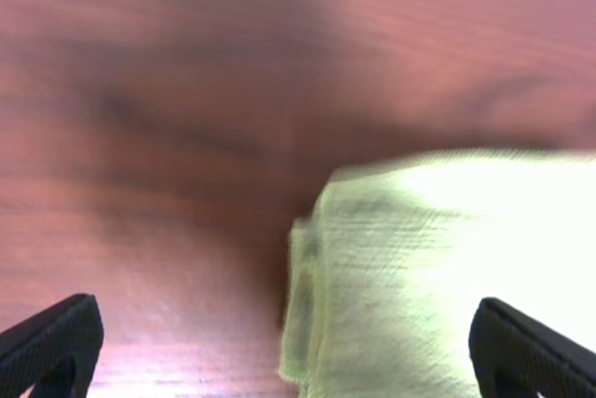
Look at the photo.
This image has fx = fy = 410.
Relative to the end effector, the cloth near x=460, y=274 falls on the right.
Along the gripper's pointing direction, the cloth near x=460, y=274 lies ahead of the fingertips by 6.8 cm.
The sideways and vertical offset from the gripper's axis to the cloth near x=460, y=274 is 7.8 cm to the right and 4.5 cm down.
